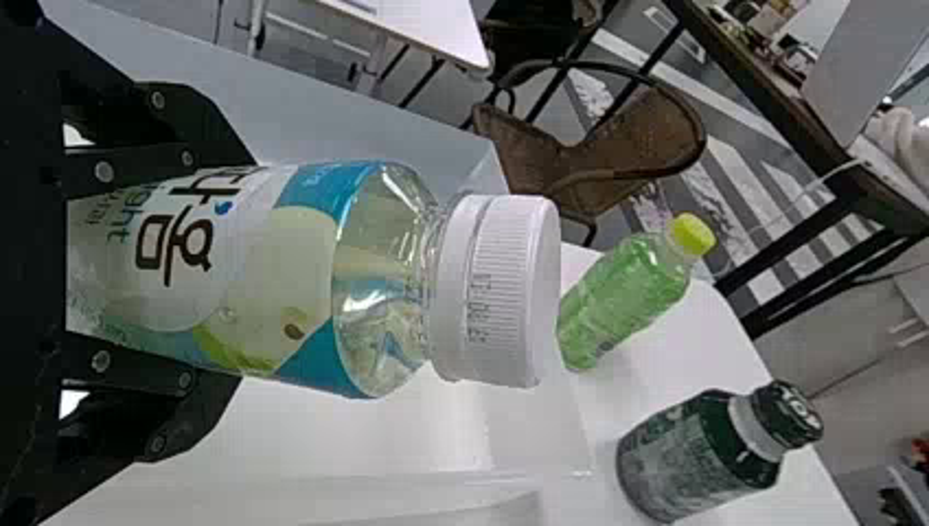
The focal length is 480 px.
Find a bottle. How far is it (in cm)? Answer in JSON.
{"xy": [634, 283], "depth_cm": 33.2}
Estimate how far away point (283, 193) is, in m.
0.10
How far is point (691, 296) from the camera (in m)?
0.58
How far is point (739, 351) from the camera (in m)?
0.55
